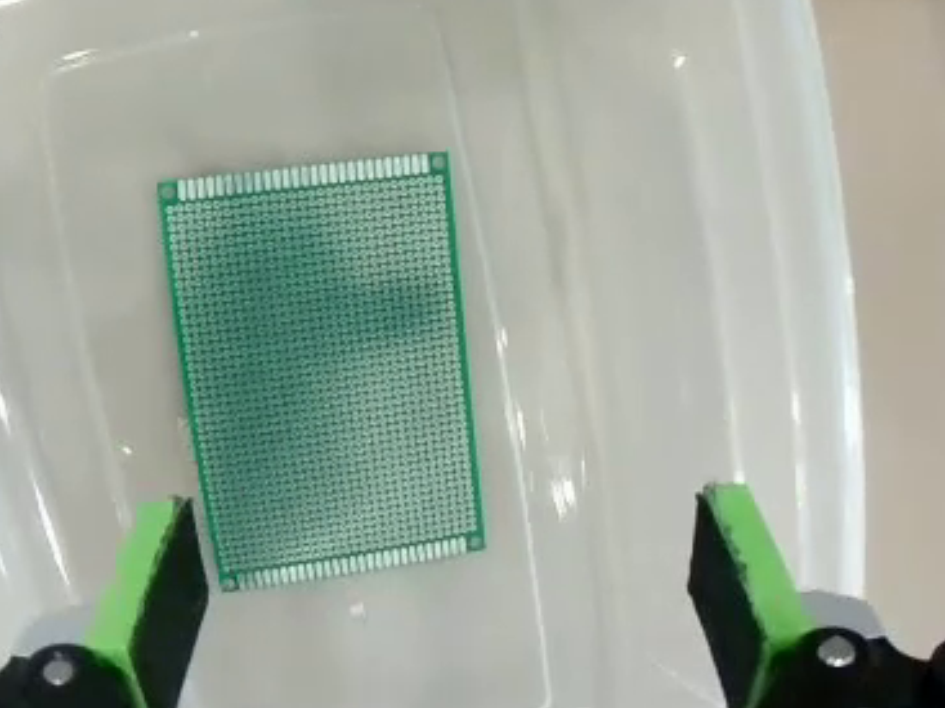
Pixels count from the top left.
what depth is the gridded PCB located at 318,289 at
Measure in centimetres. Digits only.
25.0
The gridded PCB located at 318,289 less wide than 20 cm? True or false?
True.
